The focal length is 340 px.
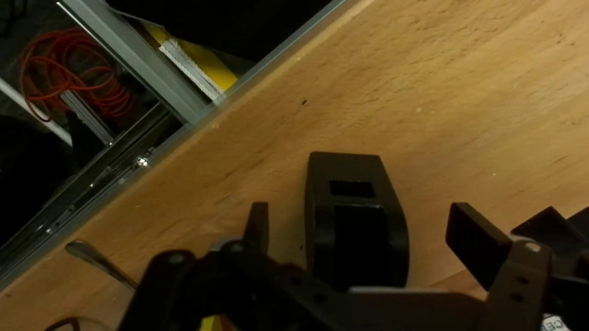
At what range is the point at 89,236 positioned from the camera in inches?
10.11

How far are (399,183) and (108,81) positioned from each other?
3.840ft

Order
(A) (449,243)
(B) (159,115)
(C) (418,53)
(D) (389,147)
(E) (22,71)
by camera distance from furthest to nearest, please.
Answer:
(E) (22,71) → (B) (159,115) → (D) (389,147) → (C) (418,53) → (A) (449,243)

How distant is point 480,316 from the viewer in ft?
0.25

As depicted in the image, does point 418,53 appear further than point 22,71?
No

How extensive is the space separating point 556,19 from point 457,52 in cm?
4.8

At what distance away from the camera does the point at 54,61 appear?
3.613 ft

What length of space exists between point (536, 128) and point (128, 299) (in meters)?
0.34

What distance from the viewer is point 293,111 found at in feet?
0.66

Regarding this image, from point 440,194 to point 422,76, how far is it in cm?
8.4

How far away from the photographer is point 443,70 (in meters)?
0.18

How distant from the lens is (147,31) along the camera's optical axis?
0.31m

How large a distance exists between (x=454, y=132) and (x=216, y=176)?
153 mm

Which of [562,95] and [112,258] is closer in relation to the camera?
[562,95]

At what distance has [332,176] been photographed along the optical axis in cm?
18.9

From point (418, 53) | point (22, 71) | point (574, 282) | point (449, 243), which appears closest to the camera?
point (574, 282)

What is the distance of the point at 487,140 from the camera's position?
20.7 centimetres

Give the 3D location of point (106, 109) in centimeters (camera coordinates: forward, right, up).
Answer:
(118.6, -66.6, 20.3)

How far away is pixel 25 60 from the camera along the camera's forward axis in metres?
1.11

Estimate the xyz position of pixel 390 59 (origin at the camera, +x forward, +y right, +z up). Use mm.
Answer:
(183, 51, 58)

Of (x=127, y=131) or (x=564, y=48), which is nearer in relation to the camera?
(x=564, y=48)

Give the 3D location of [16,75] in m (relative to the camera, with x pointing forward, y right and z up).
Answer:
(1.152, -0.952, 0.315)

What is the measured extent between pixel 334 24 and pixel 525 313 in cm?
15.1
